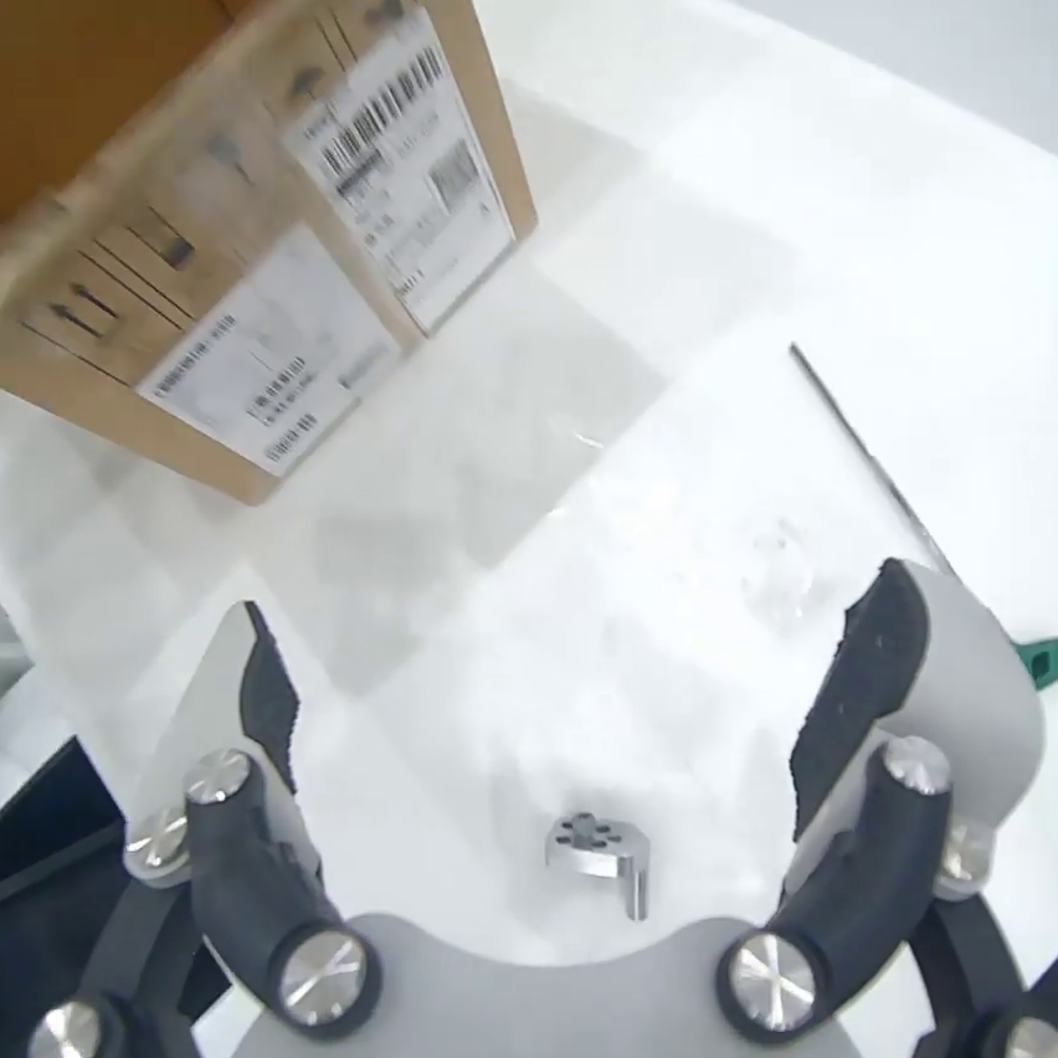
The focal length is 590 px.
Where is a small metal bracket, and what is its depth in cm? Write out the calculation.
Position in the image: (605, 850)
Opposite edges: (556, 822), (647, 883)
Size in the image = √((647 − 556)² + (883 − 822)²) = 110 px
Real size ≈ 4.7 cm
Depth = focal length × real size / size in the image = 590 × 4.7 / 110 = 25.2 cm
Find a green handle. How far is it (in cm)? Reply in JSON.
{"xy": [1052, 657], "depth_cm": 22.7}
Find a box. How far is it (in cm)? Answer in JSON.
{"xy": [297, 248], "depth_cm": 24.7}
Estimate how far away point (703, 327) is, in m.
0.306
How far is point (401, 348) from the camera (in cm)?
33.2
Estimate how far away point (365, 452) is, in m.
0.333
